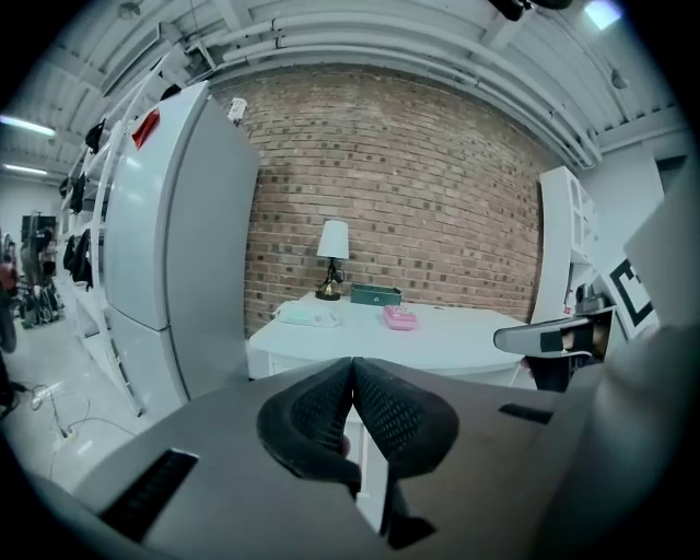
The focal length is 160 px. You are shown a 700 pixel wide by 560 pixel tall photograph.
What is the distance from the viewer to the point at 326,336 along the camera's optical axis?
433mm

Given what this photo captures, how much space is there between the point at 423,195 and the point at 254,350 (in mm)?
1472

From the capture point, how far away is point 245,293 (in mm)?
950

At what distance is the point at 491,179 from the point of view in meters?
0.901

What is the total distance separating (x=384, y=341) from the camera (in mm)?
437

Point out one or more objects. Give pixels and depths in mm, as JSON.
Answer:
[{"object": "pink case", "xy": [398, 317], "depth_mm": 519}]

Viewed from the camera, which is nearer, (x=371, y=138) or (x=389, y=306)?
(x=389, y=306)

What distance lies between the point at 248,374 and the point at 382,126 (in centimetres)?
191.2

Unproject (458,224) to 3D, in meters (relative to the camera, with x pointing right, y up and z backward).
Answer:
(0.704, 0.348, -0.935)

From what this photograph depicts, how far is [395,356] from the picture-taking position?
1.209 feet

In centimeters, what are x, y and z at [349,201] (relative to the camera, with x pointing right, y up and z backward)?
(-0.6, 44.4, -90.8)

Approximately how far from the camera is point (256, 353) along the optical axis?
37.42 inches

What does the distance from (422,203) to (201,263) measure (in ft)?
3.867

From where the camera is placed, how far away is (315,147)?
2.828 feet

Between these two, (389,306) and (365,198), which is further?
(365,198)

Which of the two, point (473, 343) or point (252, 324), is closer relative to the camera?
point (473, 343)

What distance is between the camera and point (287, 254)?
931 millimetres

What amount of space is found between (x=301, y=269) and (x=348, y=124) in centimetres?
100.0
